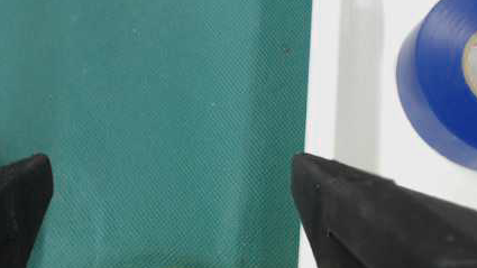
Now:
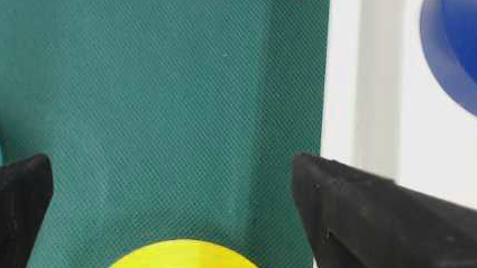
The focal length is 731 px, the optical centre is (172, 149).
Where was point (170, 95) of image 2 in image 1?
[162, 142]
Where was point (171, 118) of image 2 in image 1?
[163, 164]
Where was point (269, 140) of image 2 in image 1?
[256, 184]
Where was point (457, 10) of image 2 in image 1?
[430, 62]
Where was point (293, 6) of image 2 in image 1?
[277, 57]
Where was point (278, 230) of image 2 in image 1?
out of view
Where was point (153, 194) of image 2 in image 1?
[146, 236]
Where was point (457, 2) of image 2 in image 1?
[430, 55]
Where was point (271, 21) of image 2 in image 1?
[256, 72]
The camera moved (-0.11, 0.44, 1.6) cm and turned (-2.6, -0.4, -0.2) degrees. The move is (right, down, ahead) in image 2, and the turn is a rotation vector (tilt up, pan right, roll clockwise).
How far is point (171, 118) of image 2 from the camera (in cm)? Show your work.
In image 1: (163, 164)
Lens distortion: small
Without the rotation = (163, 164) rotated by (2.6, 0.4, 0.2) degrees = (168, 131)
Parallax in y = 131 - 118 = 13 px
Pixels from centre = 131 - 149 = -18 px
Depth = (focal length * move down - pixels from centre * move ahead) / parallax = (731 * 0.44 - (-18) * 1.6) / 13 = (321.64 - (-28.8)) / 13 = 350.44 / 13 = 27.0 cm
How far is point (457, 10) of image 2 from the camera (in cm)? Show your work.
In image 1: (430, 62)
Lens distortion: small
Without the rotation = (430, 62) rotated by (2.6, 0.4, 0.2) degrees = (438, 29)
Parallax in x = 438 - 457 = -19 px
Pixels from centre = 438 - 172 = 266 px
Depth = (focal length * move right - pixels from centre * move ahead) / parallax = (731 * (-0.11) - 266 * 1.6) / (-19) = (-80.41 - 425.6) / (-19) = -506.01 / (-19) = 26.6 cm
